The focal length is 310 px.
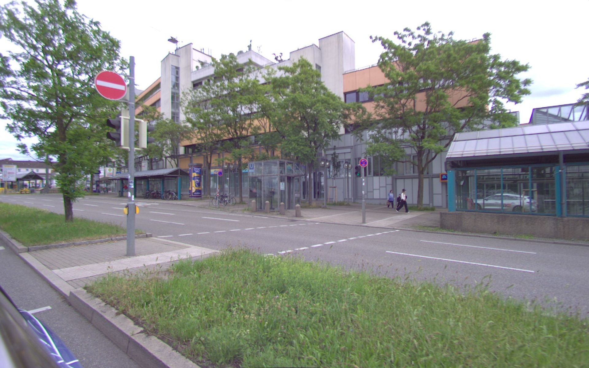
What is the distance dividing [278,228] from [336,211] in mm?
10646

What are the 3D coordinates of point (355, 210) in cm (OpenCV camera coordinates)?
(511, 207, 2405)

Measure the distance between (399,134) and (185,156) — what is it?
32.7 metres

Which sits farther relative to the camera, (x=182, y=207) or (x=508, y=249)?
(x=182, y=207)

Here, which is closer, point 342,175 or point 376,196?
point 376,196

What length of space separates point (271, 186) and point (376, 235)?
47.2ft

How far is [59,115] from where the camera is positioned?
919cm

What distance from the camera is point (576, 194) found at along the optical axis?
2914 cm

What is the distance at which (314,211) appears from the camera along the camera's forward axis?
71.1ft

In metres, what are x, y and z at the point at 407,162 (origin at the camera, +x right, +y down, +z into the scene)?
(9.75, -1.69, 25.43)

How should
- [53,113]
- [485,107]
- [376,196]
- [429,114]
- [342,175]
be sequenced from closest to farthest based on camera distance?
[53,113] < [485,107] < [429,114] < [376,196] < [342,175]

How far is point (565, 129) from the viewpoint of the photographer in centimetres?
1269

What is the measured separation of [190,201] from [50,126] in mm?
24839

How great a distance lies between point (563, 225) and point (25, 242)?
16.1m

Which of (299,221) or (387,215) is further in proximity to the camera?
(387,215)

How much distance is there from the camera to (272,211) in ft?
68.6

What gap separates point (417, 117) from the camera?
2234cm

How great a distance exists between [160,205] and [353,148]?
20739mm

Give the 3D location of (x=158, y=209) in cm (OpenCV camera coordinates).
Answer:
(-1087, 215, 2534)

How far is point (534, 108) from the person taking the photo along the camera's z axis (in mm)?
24121

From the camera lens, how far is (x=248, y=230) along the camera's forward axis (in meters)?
11.6

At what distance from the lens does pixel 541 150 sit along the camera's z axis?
11431mm

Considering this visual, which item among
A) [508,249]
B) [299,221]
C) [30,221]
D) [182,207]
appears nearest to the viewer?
[508,249]
